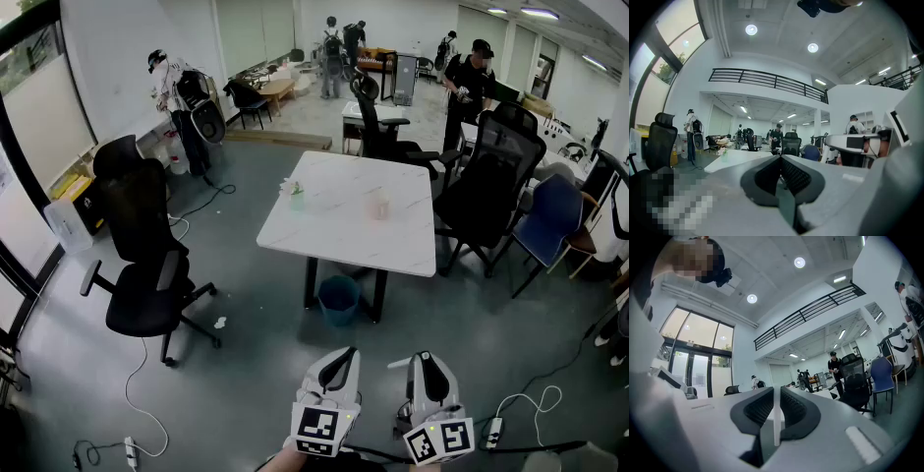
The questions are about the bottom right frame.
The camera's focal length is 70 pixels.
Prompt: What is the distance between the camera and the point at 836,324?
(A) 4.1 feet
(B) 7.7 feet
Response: (B) 7.7 feet

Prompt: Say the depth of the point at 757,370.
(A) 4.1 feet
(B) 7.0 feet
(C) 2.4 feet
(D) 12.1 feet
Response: (D) 12.1 feet

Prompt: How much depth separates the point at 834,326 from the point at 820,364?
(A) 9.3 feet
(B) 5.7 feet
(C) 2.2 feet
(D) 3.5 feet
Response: (A) 9.3 feet

